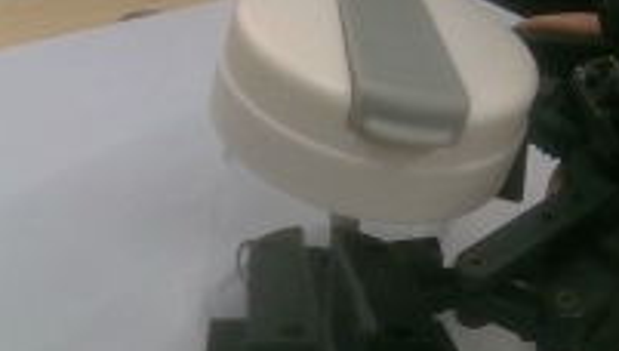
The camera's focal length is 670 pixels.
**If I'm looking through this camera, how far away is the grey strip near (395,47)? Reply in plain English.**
6.3 inches from the camera.

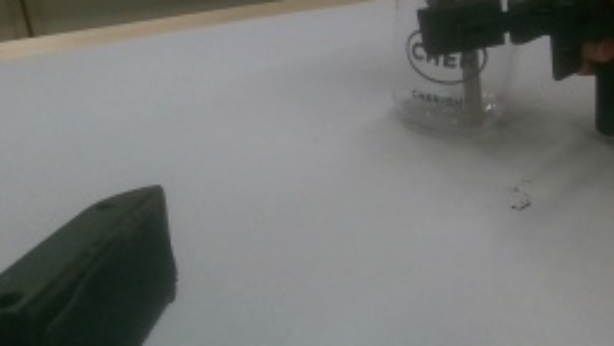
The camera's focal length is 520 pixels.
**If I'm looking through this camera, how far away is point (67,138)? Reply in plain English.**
11.4 inches from the camera.

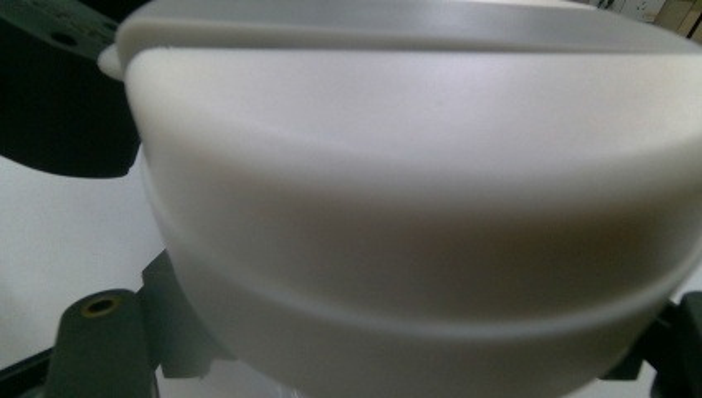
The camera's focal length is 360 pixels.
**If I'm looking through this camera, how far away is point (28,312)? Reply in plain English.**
5.4 inches from the camera.

